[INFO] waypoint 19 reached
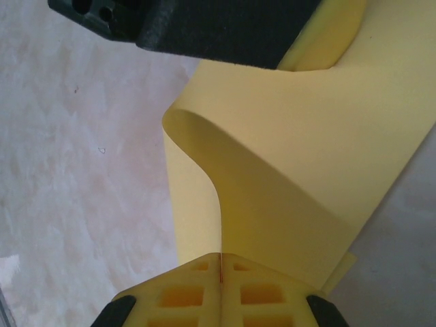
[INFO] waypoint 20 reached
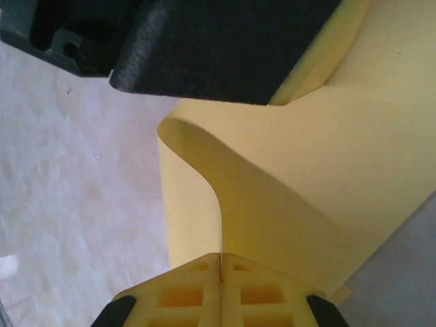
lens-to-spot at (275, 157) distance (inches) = 4.0
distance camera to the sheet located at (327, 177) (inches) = 3.6
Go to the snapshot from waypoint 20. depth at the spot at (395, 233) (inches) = 3.2
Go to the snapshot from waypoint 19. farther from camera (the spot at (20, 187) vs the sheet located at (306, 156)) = spot at (20, 187)
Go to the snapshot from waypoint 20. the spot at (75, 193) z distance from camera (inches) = 6.9
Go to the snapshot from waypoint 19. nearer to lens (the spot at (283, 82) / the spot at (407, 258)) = spot at (407, 258)
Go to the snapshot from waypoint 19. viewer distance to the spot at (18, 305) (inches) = 8.7
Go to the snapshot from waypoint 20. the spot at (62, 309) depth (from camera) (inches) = 7.1
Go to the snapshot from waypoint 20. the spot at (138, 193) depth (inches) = 5.6
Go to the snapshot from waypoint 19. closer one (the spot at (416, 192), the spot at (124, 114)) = spot at (416, 192)
